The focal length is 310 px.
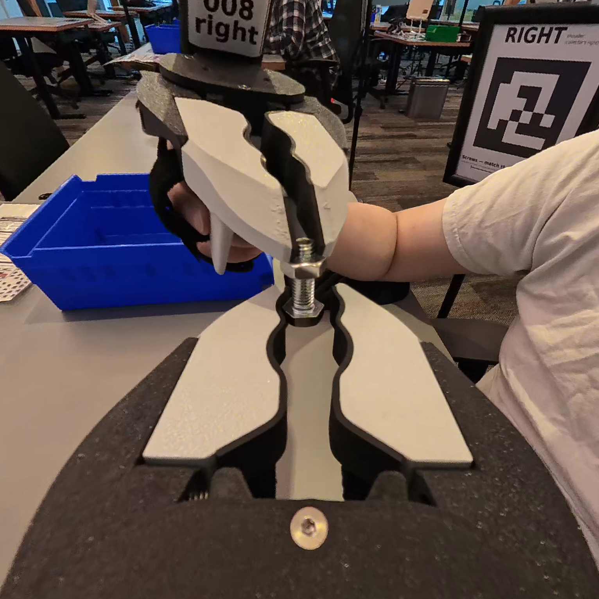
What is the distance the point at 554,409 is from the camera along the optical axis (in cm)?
28.4

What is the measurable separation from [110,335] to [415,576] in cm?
43.6

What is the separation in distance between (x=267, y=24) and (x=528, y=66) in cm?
61.8

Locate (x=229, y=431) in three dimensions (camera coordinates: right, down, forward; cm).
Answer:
(-1.5, 2.9, 6.8)

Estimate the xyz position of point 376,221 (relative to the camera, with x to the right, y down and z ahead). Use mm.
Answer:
(97, -96, 388)

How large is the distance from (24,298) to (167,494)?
527mm

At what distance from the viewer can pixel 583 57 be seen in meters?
0.48

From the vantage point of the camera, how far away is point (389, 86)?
4647 millimetres

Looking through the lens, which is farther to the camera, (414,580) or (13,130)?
(13,130)

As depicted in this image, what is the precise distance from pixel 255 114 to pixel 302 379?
0.27m

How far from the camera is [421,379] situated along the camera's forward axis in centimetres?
8.0

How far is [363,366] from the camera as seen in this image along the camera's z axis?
85mm

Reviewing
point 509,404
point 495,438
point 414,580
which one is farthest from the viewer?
point 509,404

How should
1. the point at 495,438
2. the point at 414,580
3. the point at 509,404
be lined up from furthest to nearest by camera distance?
the point at 509,404, the point at 495,438, the point at 414,580

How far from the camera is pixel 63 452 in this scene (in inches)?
11.66

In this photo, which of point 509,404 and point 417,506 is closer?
point 417,506

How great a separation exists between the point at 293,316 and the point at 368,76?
5.27 metres

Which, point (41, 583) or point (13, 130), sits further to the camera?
point (13, 130)

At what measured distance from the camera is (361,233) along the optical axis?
0.38 metres

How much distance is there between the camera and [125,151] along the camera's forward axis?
972 mm

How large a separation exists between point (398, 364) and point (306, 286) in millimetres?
40

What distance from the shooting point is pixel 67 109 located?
3.87 meters

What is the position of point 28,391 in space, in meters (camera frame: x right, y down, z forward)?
(-0.284, 0.098, 0.344)
